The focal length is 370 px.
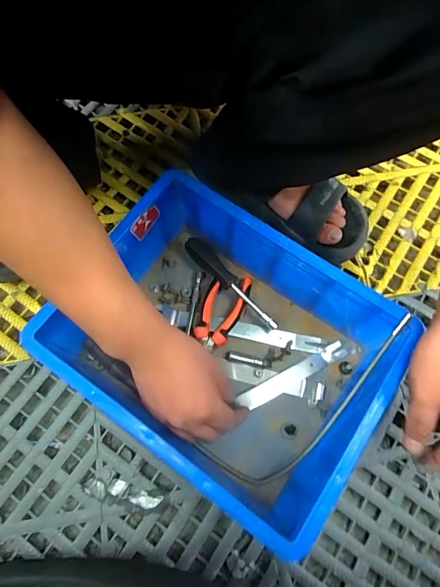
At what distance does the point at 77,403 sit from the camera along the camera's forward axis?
0.488 m

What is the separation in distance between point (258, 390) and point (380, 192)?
36.8cm

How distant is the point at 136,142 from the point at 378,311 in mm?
471

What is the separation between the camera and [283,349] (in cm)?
49.6

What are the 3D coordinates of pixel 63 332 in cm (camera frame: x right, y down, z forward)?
(-18.0, 4.5, 42.9)

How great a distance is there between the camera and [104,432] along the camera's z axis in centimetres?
47.5

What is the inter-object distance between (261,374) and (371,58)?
0.375 meters

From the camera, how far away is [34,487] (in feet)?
1.479

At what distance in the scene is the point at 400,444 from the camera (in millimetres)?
470

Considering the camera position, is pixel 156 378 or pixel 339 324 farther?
pixel 339 324

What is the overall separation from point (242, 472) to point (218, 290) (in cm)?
23.0

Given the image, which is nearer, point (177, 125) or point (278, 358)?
point (278, 358)

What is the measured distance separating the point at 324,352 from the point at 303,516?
0.209 m

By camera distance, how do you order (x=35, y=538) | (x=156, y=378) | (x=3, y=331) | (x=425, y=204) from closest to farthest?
(x=156, y=378) < (x=35, y=538) < (x=3, y=331) < (x=425, y=204)

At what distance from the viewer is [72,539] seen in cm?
44.0

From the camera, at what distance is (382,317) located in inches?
15.82

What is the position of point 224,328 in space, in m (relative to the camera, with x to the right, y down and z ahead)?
(0.006, 0.045, 0.479)

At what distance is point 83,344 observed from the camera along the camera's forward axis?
1.567ft

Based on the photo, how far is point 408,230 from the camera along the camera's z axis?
1.861 feet

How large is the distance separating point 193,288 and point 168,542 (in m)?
0.309

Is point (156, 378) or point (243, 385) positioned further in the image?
point (243, 385)

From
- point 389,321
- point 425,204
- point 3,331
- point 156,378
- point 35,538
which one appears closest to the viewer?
point 156,378

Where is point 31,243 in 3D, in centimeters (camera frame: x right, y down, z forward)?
(-14.5, -3.8, 28.7)
